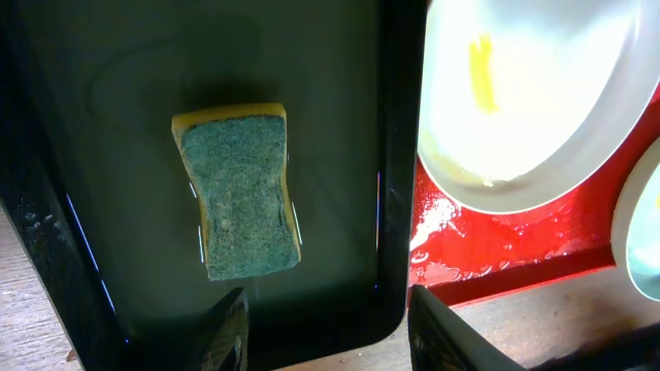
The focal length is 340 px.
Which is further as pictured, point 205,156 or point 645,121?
point 645,121

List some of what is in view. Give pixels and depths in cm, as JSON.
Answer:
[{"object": "sponge", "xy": [242, 196], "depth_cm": 17.5}]

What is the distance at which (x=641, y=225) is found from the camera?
306mm

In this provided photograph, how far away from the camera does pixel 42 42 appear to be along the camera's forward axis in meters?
0.148

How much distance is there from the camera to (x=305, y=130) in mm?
196

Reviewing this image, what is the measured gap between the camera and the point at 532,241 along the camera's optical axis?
0.288 meters

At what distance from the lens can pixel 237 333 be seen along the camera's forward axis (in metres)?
0.082

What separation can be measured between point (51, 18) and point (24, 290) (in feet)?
0.500

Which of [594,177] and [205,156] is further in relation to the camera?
[594,177]

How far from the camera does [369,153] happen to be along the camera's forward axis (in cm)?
21.2

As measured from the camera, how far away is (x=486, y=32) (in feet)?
0.659

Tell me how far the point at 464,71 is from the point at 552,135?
0.096 meters

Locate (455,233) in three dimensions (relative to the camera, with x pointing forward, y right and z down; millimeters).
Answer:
(260, 97, 37)

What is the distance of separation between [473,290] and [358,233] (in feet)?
0.412

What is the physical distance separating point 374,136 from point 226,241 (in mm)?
107

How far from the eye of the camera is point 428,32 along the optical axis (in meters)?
0.191

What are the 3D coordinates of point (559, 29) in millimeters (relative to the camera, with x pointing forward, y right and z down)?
(213, 147, -101)

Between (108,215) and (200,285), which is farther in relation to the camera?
(200,285)
